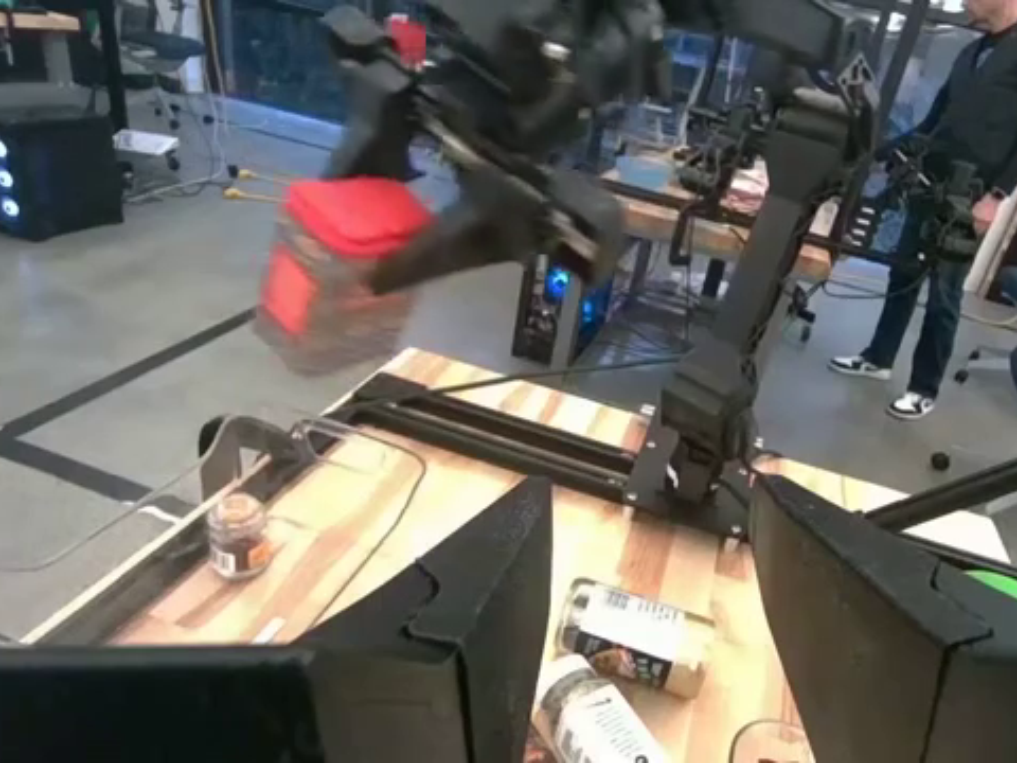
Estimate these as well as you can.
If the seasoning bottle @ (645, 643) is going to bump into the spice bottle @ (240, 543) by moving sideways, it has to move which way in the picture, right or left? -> left
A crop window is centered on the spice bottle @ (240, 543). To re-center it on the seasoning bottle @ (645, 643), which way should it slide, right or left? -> right
